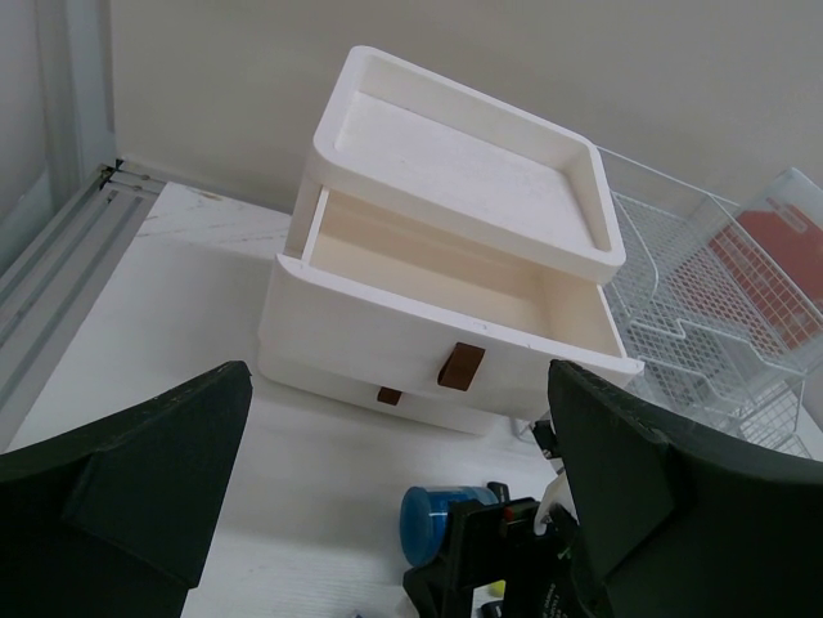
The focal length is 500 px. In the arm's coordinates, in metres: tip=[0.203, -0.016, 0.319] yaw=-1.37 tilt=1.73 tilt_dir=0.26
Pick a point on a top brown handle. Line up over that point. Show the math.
Top brown handle: pixel (458, 372)
Spot straight below the gripper: below the image
Error right in the image ≈ 0.083 m
Error up in the image ≈ 0.125 m
Image right, in the arm's axes = (cos(yaw), sin(yaw)) = (cos(-1.37), sin(-1.37)) = (0.199, -0.980)
Image up, in the arm's axes = (-sin(yaw), cos(yaw)) = (0.980, 0.199)
Move = error right × image right + error up × image up = 0.083 × (0.199, -0.980) + 0.125 × (0.980, 0.199) = (0.139, -0.056) m
Target = tip + move = (0.203, -0.016) + (0.139, -0.056) = (0.342, -0.072) m
Distance to move = √(0.139² + (-0.056)²) = 0.150 m
Lined up already (within 0.02 m)? 0.150 ≥ 0.02, so no
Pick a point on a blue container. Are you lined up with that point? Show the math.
Blue container: pixel (425, 509)
Spot straight below the gripper: below the image
Error right in the image ≈ 0.114 m
Error up in the image ≈ 0.102 m
Image right, in the arm's axes = (cos(yaw), sin(yaw)) = (cos(-1.37), sin(-1.37)) = (0.199, -0.980)
Image up, in the arm's axes = (-sin(yaw), cos(yaw)) = (0.980, 0.199)
Move = error right × image right + error up × image up = 0.114 × (0.199, -0.980) + 0.102 × (0.980, 0.199) = (0.123, -0.091) m
Target = tip + move = (0.203, -0.016) + (0.123, -0.091) = (0.326, -0.107) m
Distance to move = √(0.123² + (-0.091)²) = 0.153 m
Lined up (within 0.02 m)? 0.153 ≥ 0.02, so no
